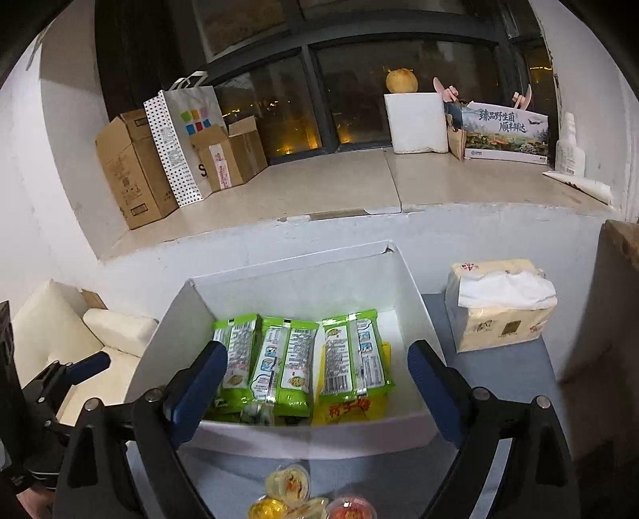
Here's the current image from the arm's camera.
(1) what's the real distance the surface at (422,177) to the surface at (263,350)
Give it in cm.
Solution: roughly 40.5 cm
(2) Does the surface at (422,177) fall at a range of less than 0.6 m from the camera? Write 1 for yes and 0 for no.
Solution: 1
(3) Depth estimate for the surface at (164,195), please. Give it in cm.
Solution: roughly 64.0 cm
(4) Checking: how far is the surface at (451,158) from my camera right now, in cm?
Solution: roughly 49.7 cm
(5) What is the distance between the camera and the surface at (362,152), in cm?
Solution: roughly 69.1 cm
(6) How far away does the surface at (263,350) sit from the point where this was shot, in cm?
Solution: roughly 29.2 cm
